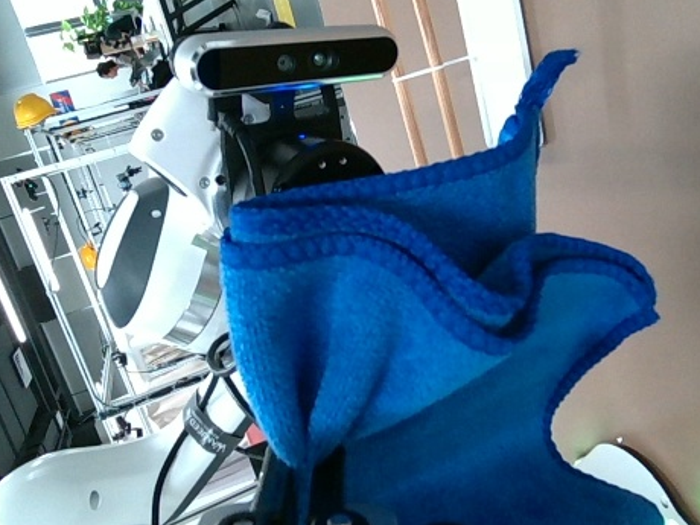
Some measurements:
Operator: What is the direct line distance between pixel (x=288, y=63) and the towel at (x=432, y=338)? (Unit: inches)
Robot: 7.5 in or so.
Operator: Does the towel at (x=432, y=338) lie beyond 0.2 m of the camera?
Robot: Nope
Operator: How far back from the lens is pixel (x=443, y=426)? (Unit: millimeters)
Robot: Somewhere near 161 mm.
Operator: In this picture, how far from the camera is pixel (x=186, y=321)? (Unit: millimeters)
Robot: It's about 412 mm away.
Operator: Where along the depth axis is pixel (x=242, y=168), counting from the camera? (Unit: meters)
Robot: 0.300 m, roughly.
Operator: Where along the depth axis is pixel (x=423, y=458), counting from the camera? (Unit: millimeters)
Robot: Close to 159 mm.
